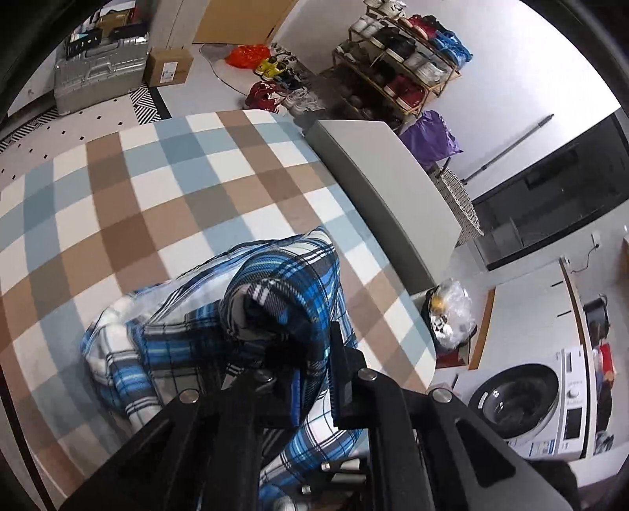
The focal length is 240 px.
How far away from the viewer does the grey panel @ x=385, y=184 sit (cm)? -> approx. 38.6 centimetres
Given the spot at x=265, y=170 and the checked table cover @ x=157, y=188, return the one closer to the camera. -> the checked table cover @ x=157, y=188
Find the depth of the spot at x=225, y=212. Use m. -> approx. 0.270 metres
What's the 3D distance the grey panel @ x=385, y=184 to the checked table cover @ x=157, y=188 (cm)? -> approx. 34.8 centimetres
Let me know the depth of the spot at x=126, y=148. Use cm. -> approx. 21.3 centimetres
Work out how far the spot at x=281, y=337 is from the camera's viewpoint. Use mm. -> approx. 89 millimetres
